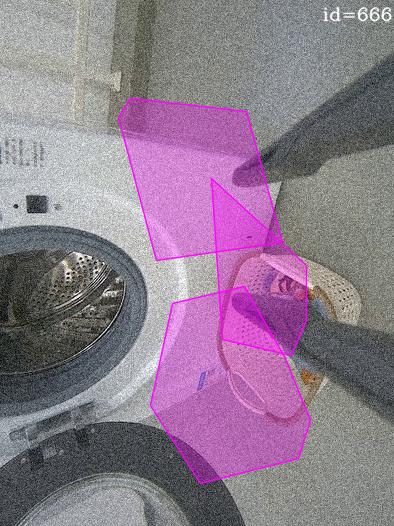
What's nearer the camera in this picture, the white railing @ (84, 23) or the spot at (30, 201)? the spot at (30, 201)
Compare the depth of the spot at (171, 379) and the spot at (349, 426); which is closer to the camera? the spot at (349, 426)
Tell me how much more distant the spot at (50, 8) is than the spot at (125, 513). 16 in
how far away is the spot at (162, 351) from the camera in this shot 21 in
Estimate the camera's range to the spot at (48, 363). 19 in
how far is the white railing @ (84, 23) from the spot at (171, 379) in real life 44 in
